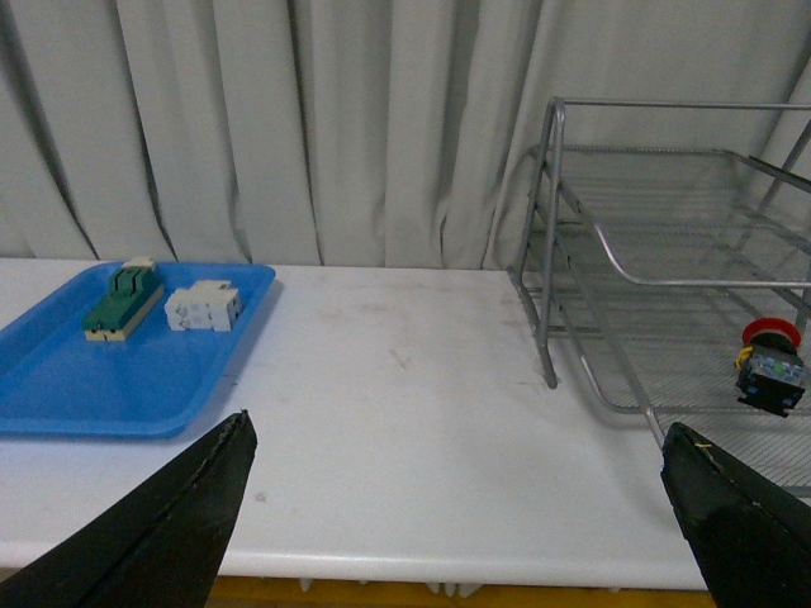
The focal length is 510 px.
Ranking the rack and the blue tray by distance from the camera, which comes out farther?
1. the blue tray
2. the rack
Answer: 2
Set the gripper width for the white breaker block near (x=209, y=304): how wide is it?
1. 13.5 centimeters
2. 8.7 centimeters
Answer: 2
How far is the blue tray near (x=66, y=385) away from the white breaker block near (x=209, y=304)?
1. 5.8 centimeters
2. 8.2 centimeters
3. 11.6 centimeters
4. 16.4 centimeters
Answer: 4
